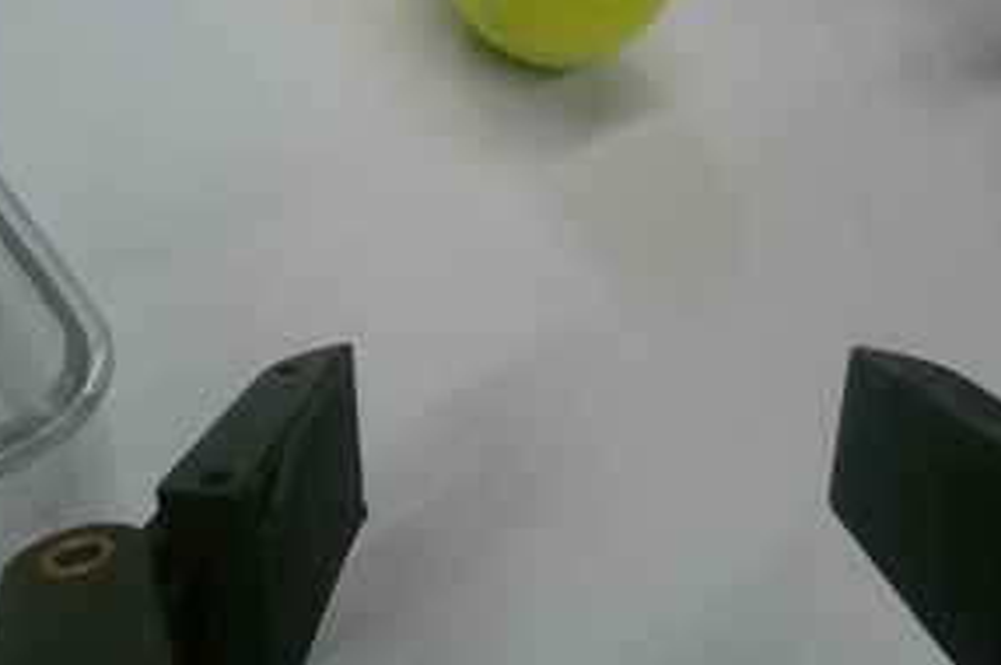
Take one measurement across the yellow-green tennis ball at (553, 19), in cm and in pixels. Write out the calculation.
Actual size: about 4.8 cm
Edge pixels: (467, 19), (652, 19)
Size in pixels = 652 - 467 = 185 px
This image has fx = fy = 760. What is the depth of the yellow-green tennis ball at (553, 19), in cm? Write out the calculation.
Depth = focal length * actual size / size in pixels = 760 * 4.8 / 185 = 19.7 cm
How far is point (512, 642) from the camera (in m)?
0.140
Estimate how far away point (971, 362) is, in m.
0.218
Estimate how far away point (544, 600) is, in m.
0.145
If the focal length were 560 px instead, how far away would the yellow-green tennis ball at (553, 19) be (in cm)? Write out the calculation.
Depth = focal length * actual size / size in pixels = 560 * 4.8 / 185 = 14.5 cm
